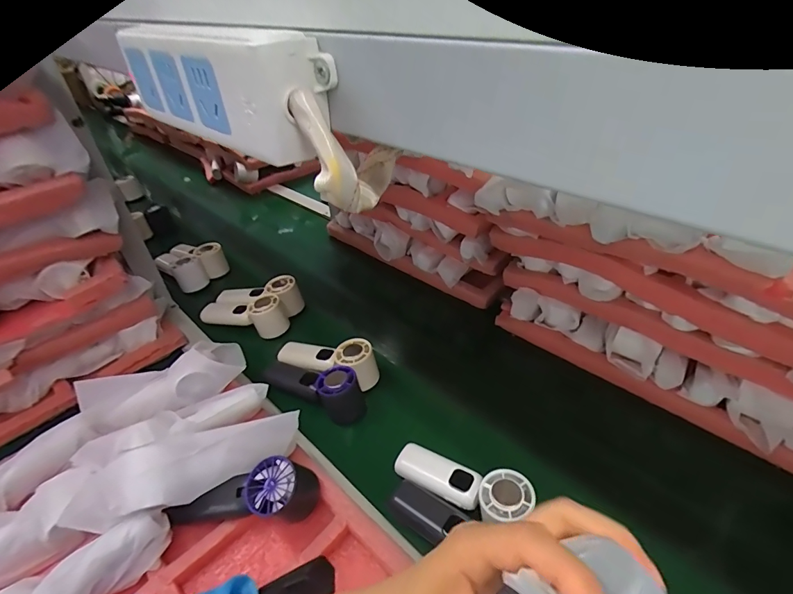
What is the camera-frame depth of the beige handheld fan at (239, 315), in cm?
68.6
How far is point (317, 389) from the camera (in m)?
0.525
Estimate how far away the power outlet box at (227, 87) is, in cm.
21.8
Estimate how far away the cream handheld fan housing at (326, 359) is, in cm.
58.8
